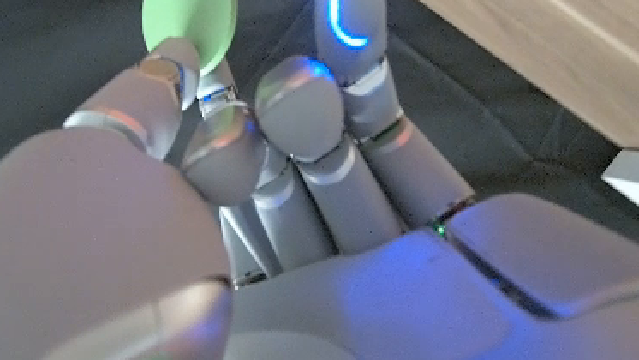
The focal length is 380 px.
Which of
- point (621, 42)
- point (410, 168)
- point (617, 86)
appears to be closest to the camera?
point (410, 168)

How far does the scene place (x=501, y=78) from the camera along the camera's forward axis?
0.589 metres

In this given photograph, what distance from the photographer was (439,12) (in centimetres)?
55.5

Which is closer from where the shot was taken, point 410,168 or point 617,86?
point 410,168

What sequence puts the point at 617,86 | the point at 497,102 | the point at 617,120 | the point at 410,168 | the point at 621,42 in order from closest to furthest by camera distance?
the point at 410,168
the point at 621,42
the point at 617,86
the point at 617,120
the point at 497,102

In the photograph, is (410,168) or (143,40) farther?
(143,40)

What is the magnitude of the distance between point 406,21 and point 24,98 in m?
0.607

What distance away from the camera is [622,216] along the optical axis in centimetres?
62.0

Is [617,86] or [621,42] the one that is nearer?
[621,42]

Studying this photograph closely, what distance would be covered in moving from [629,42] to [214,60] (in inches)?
16.88

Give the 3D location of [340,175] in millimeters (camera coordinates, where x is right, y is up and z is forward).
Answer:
(4, 1, 93)

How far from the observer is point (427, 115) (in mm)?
593

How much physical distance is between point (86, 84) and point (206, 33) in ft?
1.828

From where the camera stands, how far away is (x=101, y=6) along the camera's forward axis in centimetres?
53.6

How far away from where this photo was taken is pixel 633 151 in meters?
0.569

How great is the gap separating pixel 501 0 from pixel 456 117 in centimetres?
17.5

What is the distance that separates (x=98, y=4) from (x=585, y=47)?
0.633 m

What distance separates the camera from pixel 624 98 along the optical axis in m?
0.485

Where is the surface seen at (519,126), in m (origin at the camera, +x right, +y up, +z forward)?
(0.281, 0.073, 0.600)

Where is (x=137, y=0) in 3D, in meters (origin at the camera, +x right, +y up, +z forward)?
(-0.280, 0.253, 0.539)

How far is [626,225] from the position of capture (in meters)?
0.623

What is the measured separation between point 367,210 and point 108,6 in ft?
2.006

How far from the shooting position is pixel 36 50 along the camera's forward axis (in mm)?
539
